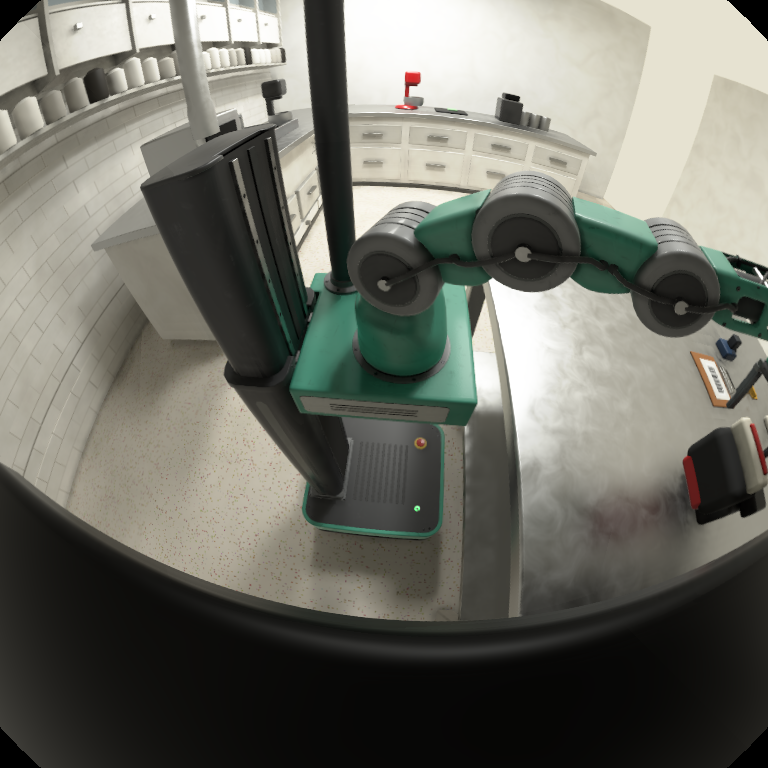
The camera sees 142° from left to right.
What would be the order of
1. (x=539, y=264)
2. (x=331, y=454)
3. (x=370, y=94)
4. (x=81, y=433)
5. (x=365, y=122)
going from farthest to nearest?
(x=370, y=94) > (x=365, y=122) > (x=81, y=433) > (x=331, y=454) > (x=539, y=264)

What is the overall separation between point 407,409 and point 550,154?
375.1 cm

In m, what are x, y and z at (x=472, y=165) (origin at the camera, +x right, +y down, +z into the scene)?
(0.992, -2.449, 2.784)

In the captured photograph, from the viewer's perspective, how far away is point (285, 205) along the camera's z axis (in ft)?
1.231

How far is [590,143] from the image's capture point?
292.1 cm

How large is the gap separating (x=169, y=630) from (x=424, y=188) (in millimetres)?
3894

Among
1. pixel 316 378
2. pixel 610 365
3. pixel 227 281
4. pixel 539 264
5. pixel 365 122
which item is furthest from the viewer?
pixel 365 122

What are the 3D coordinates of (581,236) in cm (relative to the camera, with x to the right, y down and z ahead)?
(17.2, -12.8, 21.1)

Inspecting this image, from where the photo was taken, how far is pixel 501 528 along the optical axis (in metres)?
0.976

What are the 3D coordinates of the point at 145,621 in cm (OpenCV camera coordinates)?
(-6.0, 6.0, 4.5)

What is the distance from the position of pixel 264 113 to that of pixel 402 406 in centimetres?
472.2

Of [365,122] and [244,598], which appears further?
[365,122]

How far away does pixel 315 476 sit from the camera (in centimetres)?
84.7

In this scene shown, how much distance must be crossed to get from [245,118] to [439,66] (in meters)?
2.580

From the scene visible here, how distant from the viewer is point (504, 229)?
0.231 metres

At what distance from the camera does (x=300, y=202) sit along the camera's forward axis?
2195 mm

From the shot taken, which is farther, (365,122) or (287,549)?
(365,122)

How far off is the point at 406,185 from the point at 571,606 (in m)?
3.838

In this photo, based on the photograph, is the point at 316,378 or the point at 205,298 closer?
the point at 205,298

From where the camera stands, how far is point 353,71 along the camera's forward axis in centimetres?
263.1

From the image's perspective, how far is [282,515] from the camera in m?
1.260

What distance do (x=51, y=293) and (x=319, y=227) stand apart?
226.6cm

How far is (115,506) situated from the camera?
3.912ft
